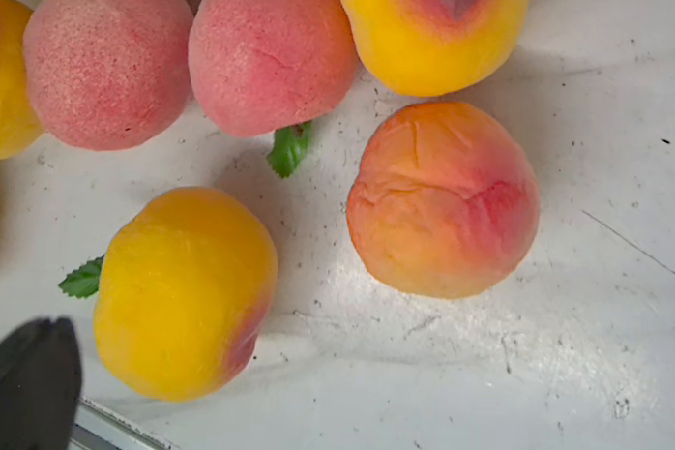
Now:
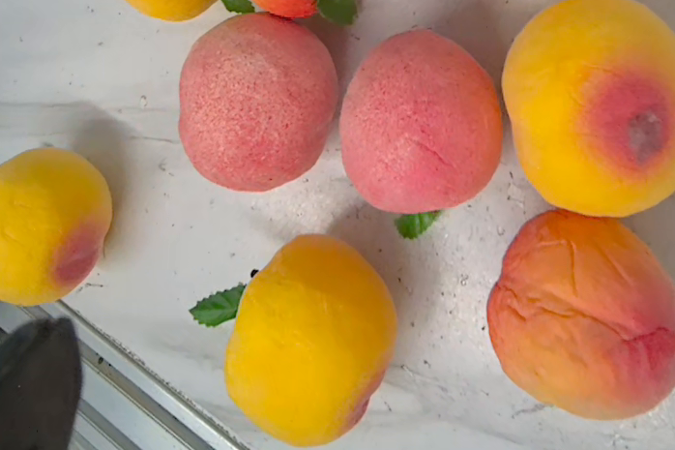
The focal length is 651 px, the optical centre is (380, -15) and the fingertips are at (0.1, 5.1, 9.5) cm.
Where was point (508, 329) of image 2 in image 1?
[361, 220]
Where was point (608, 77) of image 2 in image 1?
out of view
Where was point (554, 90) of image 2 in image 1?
out of view
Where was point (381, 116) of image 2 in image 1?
[218, 32]
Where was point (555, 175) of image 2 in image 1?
[386, 52]
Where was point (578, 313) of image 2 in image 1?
[421, 185]
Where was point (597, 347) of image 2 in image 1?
[439, 213]
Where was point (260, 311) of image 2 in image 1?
[121, 261]
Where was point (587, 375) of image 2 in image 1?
[432, 242]
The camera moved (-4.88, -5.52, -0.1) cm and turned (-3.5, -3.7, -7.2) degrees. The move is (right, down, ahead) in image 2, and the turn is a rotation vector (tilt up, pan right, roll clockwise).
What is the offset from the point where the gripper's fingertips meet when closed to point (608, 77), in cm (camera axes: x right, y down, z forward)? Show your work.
Same point in image 1: out of view, so can't triangulate
Depth: about 22.5 cm
Right of the camera: about 7.9 cm
Down from the camera: about 3.0 cm
From the fingertips = (right, down, depth) - fingertips = (7.9, 3.0, 22.5) - (0.1, 5.1, 9.5) = (7.8, -2.1, 13.0) cm
Between the fingers? no
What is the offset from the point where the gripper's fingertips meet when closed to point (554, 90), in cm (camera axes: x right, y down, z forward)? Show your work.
Same point in image 1: out of view, so can't triangulate
Depth: about 23.2 cm
Right of the camera: about 6.2 cm
Down from the camera: about 3.5 cm
From the fingertips = (right, down, depth) - fingertips = (6.2, 3.5, 23.2) - (0.1, 5.1, 9.5) = (6.1, -1.6, 13.7) cm
Between the fingers? no
